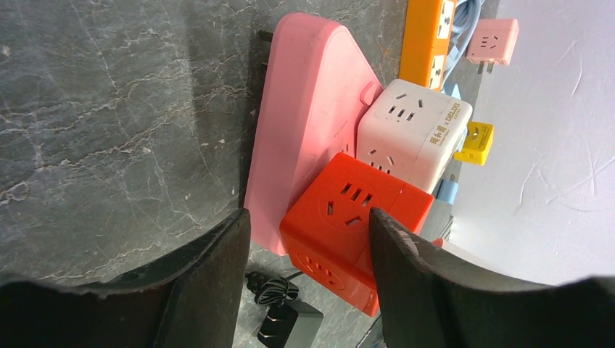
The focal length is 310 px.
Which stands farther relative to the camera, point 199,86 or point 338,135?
point 338,135

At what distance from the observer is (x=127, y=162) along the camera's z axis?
13.4 cm

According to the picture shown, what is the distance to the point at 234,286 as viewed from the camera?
0.11 metres

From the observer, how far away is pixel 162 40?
0.434 ft

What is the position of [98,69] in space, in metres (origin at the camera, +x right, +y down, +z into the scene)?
(-0.081, -0.040, 0.117)

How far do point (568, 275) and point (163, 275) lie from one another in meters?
0.91

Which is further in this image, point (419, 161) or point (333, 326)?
point (333, 326)

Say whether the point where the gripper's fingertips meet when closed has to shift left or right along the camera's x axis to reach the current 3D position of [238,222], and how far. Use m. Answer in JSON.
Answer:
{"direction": "left", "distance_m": 0.027}

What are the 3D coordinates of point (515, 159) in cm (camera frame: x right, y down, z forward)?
(45.5, -3.4, 69.7)

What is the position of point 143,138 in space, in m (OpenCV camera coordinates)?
(-0.074, -0.016, 0.137)

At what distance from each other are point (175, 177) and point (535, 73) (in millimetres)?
732

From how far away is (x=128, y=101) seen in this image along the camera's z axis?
5.05 inches

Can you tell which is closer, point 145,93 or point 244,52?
point 145,93

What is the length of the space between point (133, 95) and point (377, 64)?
215 millimetres

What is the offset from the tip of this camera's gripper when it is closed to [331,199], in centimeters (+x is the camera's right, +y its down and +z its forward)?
(1.2, -0.6, 1.5)

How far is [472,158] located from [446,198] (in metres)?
0.09

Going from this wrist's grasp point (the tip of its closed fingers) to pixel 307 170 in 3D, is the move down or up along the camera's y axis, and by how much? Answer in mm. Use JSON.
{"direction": "up", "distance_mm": 21}

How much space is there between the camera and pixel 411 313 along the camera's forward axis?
0.276 ft

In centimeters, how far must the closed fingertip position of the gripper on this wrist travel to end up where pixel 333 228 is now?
1.6

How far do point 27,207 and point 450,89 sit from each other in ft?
1.41

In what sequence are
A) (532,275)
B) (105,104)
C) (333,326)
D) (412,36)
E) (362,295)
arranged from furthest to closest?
(532,275) → (333,326) → (412,36) → (362,295) → (105,104)

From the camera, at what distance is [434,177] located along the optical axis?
0.19 metres

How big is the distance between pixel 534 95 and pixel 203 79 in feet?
2.35

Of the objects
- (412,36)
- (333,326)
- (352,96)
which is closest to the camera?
(352,96)

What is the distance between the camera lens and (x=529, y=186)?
2.292ft

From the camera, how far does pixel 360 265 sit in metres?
0.14

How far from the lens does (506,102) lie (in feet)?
2.20
